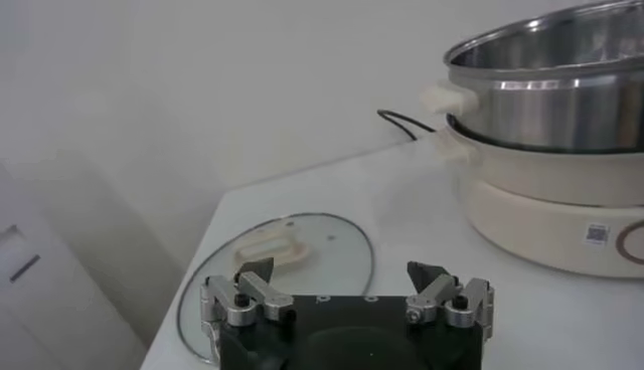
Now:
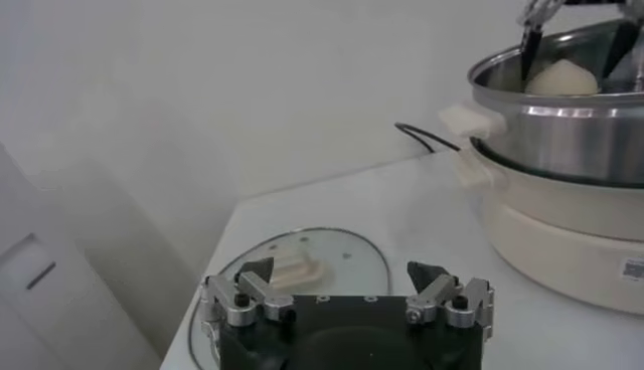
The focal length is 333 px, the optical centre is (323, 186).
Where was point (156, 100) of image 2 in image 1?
[138, 89]
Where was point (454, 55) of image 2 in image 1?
[433, 43]
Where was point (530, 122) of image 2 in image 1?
[502, 97]
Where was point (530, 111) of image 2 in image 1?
[502, 86]
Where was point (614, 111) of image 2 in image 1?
[577, 81]
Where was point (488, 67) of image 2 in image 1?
[463, 51]
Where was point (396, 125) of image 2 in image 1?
[378, 112]
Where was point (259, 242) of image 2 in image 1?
[245, 230]
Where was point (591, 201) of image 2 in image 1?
[557, 170]
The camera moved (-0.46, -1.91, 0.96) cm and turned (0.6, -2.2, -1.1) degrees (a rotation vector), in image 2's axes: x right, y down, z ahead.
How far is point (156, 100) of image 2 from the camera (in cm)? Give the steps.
In image 1: (138, 89)
Lens distortion: small
With the camera's turn undone = (138, 89) rotated by (-0.6, 2.2, 1.1) degrees = (157, 91)
Parallax in y = 91 - 100 = -9 px, too small to triangulate
Estimated depth ≈ 66.9 cm
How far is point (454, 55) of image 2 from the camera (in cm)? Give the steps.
In image 1: (433, 43)
Lens distortion: small
With the camera's turn undone = (433, 43) rotated by (-0.6, 2.2, 1.1) degrees = (450, 47)
Parallax in y = 47 - 55 = -8 px, too small to triangulate
Estimated depth ≈ 62.3 cm
